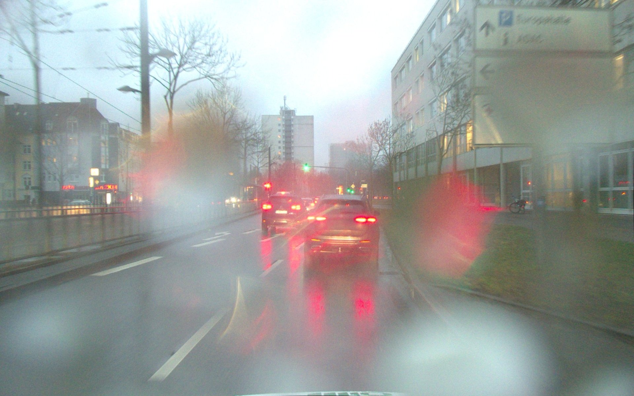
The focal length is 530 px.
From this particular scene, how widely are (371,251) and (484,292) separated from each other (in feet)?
13.7

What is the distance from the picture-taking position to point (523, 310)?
722 centimetres

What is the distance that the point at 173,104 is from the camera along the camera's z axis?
2343cm

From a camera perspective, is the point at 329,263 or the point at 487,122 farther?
the point at 329,263

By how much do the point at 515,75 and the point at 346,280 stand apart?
5.51 metres

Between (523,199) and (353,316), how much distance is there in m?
20.7

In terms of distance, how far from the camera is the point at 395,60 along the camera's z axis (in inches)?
400

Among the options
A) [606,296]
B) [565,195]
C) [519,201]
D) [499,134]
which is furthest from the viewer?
[519,201]

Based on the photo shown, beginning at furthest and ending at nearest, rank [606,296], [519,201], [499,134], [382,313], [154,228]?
[519,201], [154,228], [382,313], [499,134], [606,296]

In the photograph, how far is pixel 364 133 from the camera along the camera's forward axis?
10315 millimetres

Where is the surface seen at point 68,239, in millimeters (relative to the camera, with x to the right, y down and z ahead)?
(-5409, 910, 11376)

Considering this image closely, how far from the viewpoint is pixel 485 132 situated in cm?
1006

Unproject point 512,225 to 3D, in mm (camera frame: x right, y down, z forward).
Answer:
(6590, 1010, 18409)

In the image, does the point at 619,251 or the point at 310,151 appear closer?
the point at 619,251

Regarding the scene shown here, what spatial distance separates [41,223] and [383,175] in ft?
23.5

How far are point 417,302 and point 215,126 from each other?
93.8 ft

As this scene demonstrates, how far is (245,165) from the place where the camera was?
1967 inches

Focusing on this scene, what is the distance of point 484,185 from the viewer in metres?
41.7

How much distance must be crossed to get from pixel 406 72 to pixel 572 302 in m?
4.88

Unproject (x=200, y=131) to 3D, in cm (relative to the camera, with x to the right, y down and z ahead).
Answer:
(-824, -412, 3619)

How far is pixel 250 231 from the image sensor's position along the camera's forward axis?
23.1 meters

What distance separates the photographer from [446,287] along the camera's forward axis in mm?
9539

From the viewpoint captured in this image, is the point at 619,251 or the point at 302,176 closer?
the point at 619,251
